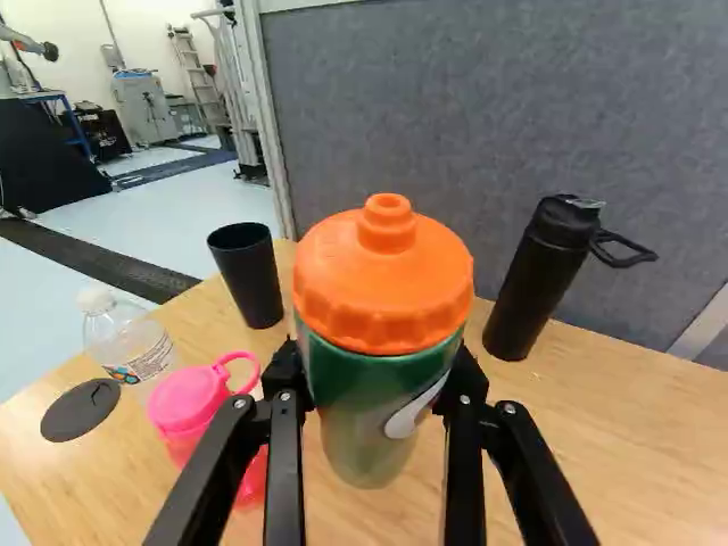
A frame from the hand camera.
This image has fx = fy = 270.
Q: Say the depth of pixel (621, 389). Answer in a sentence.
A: The distance between the lens and pixel (621, 389) is 0.392 metres.
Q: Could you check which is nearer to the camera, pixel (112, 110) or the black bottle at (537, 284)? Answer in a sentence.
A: Of pixel (112, 110) and the black bottle at (537, 284), the shallower in depth is the black bottle at (537, 284).
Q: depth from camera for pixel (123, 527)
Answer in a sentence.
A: Along the camera's viewing axis, pixel (123, 527) is 0.266 metres out.
